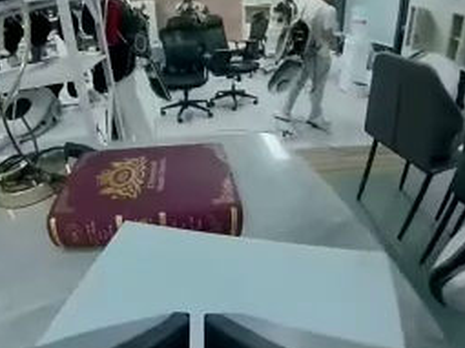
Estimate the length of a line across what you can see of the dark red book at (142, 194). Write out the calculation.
True span ~ 22.3 cm
Edges: (53, 203), (237, 186)
Apparent span = sqrt((237 - 53)**2 + (203 - 186)**2) = 185 px
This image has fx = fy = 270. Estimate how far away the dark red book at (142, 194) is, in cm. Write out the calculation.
Depth = focal length * true span / apparent span = 270 * 22.3 / 185 = 32.5 cm
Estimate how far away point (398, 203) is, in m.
1.400
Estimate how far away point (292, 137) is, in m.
2.664
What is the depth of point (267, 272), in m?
0.201
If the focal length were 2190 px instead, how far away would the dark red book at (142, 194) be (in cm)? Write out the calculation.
Depth = focal length * true span / apparent span = 2190 * 22.3 / 185 = 264.0 cm
